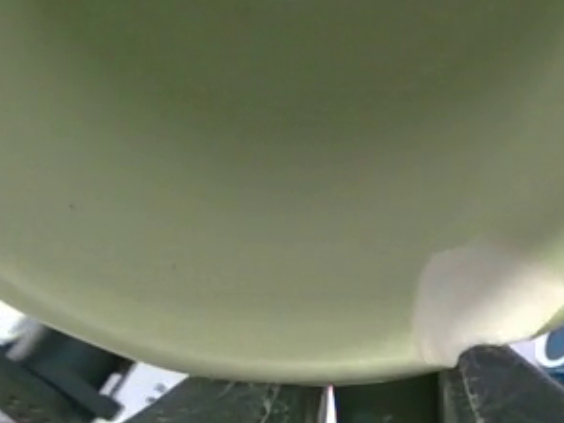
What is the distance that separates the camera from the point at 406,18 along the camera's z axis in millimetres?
132

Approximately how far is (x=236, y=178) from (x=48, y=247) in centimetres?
2.8

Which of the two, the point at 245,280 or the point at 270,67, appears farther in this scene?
the point at 270,67

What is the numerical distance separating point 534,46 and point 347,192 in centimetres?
3.6

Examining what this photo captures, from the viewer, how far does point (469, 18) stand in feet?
0.417

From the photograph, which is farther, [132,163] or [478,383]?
[132,163]

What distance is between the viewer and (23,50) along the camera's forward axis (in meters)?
0.113

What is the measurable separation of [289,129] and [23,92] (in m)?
0.037

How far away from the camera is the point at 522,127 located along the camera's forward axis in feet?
0.380

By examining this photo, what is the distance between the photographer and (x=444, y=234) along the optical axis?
0.113 m

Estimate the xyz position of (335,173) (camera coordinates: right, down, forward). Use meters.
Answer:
(0.008, -0.006, 0.122)

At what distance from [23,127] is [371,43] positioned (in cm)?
5.4

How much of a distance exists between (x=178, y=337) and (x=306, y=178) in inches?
1.25

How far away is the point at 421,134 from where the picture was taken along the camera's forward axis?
0.123 meters

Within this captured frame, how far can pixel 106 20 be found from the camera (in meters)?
0.124

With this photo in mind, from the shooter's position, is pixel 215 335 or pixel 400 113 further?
pixel 400 113

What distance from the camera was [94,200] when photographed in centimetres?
11.1

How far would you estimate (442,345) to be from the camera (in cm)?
10.6

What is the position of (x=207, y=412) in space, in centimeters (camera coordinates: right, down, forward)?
(-0.7, 2.0, 8.6)

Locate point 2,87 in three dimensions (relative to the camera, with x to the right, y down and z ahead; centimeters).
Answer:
(-3.5, -1.6, 10.9)
